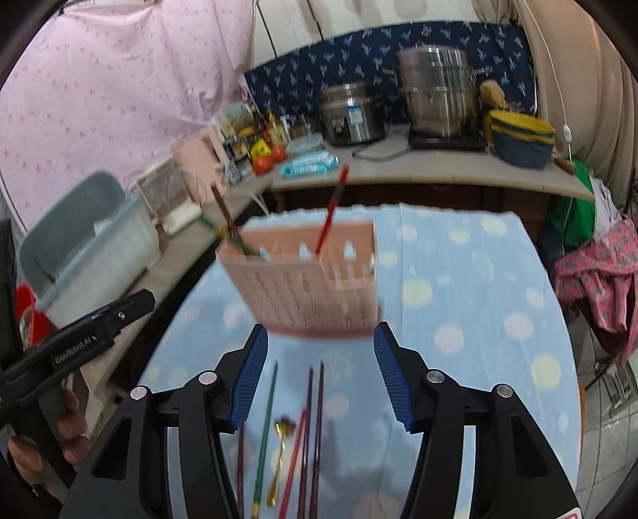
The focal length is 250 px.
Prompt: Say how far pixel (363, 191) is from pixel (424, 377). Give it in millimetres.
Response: 787 mm

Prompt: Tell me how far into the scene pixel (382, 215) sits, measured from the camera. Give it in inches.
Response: 20.8 in

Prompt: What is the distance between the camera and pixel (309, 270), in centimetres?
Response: 25.4 cm

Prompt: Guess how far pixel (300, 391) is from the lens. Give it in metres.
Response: 0.286 m

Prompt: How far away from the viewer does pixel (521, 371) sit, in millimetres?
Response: 212 mm

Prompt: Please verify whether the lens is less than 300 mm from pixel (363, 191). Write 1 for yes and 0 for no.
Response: 0

